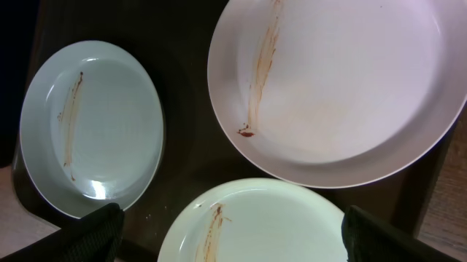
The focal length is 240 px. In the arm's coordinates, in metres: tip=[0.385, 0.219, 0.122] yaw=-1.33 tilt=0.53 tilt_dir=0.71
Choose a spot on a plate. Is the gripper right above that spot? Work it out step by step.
Plate: pixel (91, 126)
Where the gripper would land: (265, 175)
Error right in the image ~ -0.201 m
Error up in the image ~ 0.043 m
Image right, in the arm's axes = (cos(yaw), sin(yaw)) = (cos(-1.33), sin(-1.33)) = (0.238, -0.971)
Image up, in the arm's axes = (-sin(yaw), cos(yaw)) = (0.971, 0.238)
Move = error right * image right + error up * image up = -0.201 * (0.238, -0.971) + 0.043 * (0.971, 0.238) = (-0.006, 0.205) m
New position = tip + move = (0.385, 0.219) + (-0.006, 0.205) = (0.379, 0.424) m
Distance to move = sqrt((-0.006)**2 + 0.205**2) = 0.205 m
Lined up (within 0.02 m)? 0.205 >= 0.02, so no
